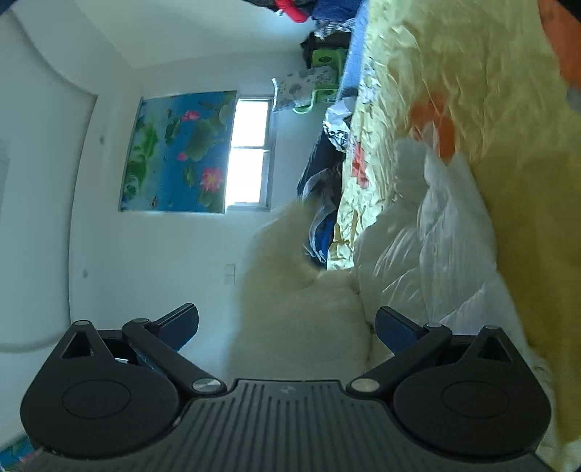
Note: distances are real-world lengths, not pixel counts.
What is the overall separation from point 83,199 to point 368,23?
9.103ft

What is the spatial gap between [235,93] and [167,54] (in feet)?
3.195

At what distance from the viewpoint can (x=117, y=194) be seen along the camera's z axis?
2.330m

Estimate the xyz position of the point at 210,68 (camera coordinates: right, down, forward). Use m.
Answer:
(-0.820, -1.833, 2.325)

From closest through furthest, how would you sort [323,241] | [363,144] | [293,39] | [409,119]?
1. [409,119]
2. [363,144]
3. [323,241]
4. [293,39]

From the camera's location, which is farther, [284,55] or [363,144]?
[284,55]

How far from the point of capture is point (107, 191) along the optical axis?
7.631ft

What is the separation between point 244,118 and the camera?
93.14 inches

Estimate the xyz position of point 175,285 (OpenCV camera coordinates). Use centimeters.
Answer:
(-104.8, 38.9, 232.9)

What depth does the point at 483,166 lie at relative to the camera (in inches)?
6.35

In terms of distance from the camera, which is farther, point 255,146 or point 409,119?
point 255,146

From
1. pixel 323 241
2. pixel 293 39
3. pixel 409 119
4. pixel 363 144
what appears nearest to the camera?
pixel 409 119

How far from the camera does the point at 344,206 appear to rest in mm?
712

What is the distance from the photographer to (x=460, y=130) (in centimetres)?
18.6

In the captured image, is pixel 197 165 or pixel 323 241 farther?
pixel 197 165

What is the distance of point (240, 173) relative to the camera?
237.2cm

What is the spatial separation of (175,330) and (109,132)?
3.105m

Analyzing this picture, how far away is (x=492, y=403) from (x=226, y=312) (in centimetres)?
242.3

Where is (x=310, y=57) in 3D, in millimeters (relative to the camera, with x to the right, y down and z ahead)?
(195, -1673, 2009)

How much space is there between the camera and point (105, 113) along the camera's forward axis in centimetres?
213.0

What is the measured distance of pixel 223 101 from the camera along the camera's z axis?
232.7 centimetres

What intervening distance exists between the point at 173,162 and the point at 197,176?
305mm

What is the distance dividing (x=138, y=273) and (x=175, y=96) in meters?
1.840
